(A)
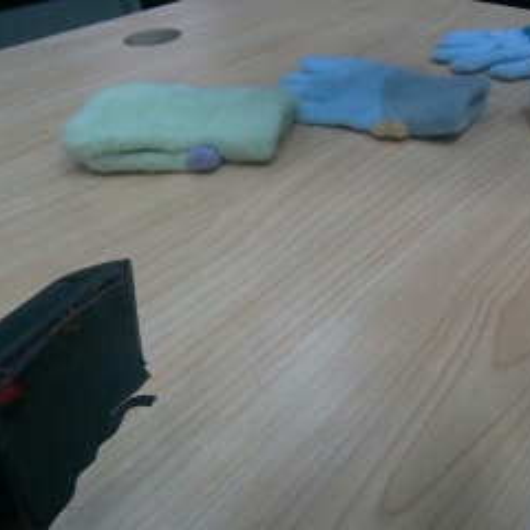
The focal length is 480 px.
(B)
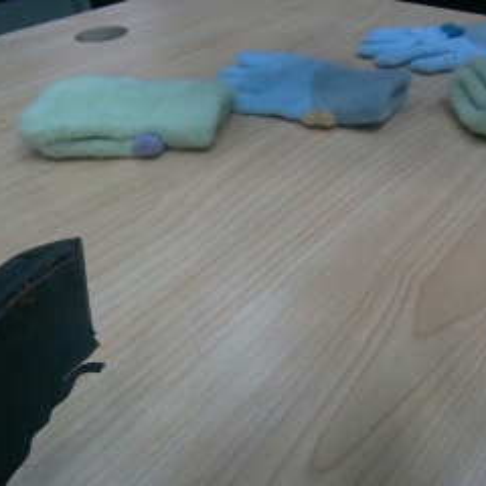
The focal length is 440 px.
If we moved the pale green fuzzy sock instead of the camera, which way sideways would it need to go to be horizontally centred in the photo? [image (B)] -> Right.
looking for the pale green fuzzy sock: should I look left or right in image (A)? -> Left.
